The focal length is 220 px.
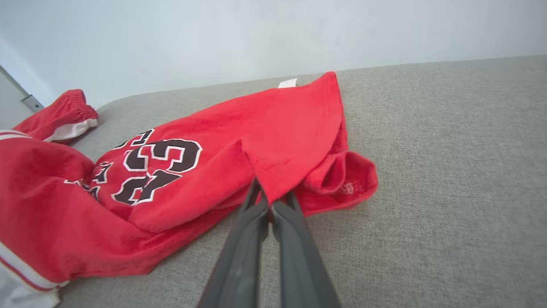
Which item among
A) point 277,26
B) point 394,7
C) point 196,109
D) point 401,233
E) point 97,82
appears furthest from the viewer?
point 97,82

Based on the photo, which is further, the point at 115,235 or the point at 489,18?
the point at 489,18

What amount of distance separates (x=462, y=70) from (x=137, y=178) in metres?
0.376

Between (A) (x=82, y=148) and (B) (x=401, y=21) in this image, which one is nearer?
(A) (x=82, y=148)

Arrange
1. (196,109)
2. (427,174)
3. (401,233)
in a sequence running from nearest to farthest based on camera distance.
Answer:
(401,233), (427,174), (196,109)

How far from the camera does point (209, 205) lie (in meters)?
0.154

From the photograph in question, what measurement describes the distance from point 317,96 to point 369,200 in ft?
0.445

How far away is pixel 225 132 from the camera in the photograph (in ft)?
0.786

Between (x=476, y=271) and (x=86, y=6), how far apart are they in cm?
86.0

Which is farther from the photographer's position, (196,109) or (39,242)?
(196,109)

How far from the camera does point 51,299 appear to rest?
0.166 metres

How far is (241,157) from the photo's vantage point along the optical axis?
16.1 cm

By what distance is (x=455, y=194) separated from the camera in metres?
0.142

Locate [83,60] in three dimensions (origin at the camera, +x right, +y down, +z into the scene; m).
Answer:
(-0.598, -0.294, 0.678)

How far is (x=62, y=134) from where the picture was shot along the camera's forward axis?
13.52 inches

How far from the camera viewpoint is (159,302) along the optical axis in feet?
0.492

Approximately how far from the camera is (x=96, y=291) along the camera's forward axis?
0.168 metres

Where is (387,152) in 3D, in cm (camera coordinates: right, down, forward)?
(9.5, -0.1, 18.0)

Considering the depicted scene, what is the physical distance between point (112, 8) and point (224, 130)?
562mm

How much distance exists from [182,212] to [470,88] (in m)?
0.296

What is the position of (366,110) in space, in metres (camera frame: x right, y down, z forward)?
(0.097, -0.045, 0.227)

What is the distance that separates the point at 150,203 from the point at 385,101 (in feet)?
0.790

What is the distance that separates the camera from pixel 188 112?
327 mm
